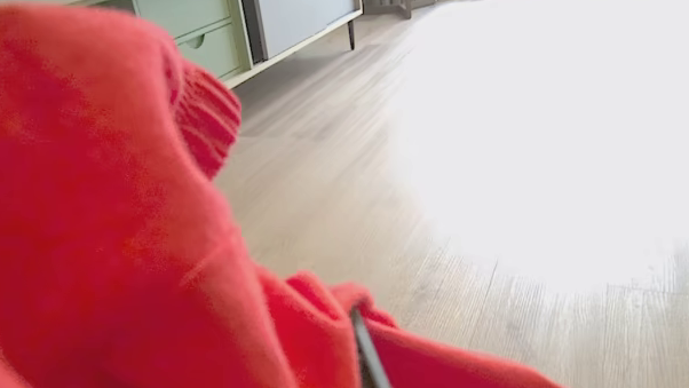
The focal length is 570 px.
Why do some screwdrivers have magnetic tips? A magnetic tip holds a steel screw in place so it's less likely to fall off.
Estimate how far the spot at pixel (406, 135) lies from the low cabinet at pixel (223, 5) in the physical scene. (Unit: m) Around 0.69 m.
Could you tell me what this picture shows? A bunched-up red knitted garment fills the left and bottom of the view, with a pale wood-look floor, a very bright patch of light and part of a low pale-green cabinet behind it.
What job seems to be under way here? It looks like a piece of clothing is being picked up or moved.
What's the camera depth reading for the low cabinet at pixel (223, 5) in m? Around 1.76 m.
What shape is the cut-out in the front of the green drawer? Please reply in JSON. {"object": "drawer cut-out", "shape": "half-circle"}
